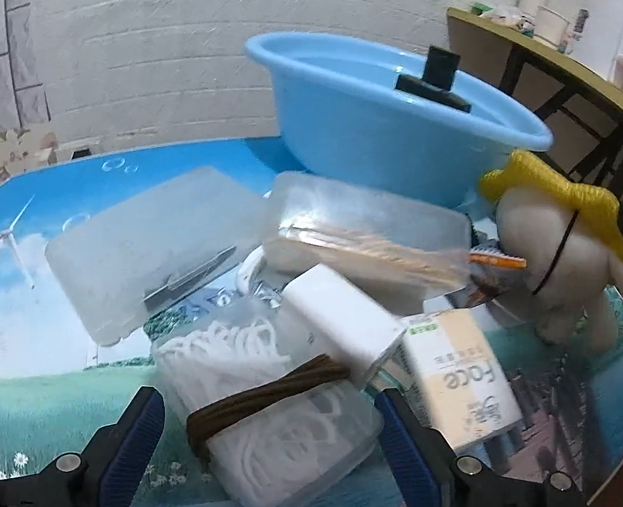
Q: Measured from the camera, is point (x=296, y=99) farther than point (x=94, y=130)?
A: nope
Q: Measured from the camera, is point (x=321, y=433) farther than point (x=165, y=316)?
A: nope
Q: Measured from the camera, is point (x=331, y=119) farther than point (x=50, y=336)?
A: yep
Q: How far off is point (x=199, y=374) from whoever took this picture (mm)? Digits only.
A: 111
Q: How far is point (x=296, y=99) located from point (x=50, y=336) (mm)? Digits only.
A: 200
